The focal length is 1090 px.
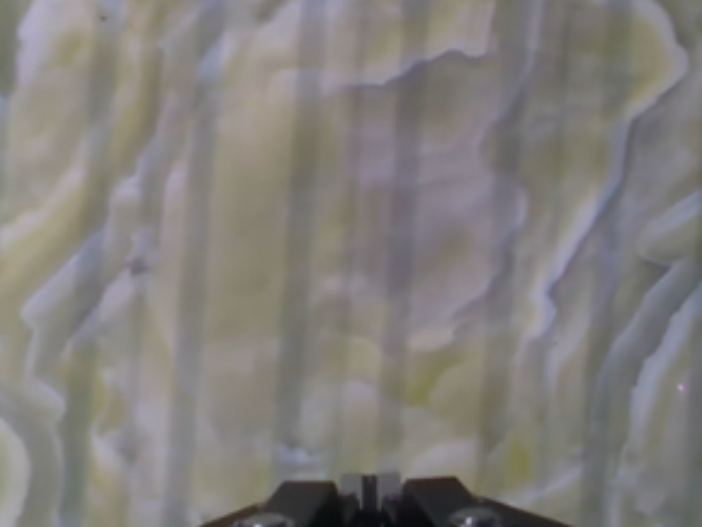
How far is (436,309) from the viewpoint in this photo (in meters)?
0.43

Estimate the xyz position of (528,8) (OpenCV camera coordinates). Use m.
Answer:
(0.069, -0.100, 0.422)

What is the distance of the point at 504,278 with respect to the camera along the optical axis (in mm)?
426

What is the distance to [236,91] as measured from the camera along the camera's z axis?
42.6cm

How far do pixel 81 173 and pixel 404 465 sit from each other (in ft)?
0.55

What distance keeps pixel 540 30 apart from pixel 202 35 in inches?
5.20

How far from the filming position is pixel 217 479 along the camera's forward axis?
43.1 centimetres

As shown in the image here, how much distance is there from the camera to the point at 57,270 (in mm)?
429

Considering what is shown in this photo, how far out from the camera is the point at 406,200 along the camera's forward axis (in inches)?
16.77

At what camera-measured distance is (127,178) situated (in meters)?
0.43

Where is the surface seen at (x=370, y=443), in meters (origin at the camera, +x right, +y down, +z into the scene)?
(0.008, 0.069, 0.429)

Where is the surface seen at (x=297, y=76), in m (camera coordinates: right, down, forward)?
(-0.021, -0.073, 0.425)

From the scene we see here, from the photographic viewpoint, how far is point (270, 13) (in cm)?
42.4

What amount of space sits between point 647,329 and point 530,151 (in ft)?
0.27

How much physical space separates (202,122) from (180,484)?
0.458ft

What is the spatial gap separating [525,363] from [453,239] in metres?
0.06

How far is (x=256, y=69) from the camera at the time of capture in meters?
0.42

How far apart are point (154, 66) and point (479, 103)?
12.8 centimetres
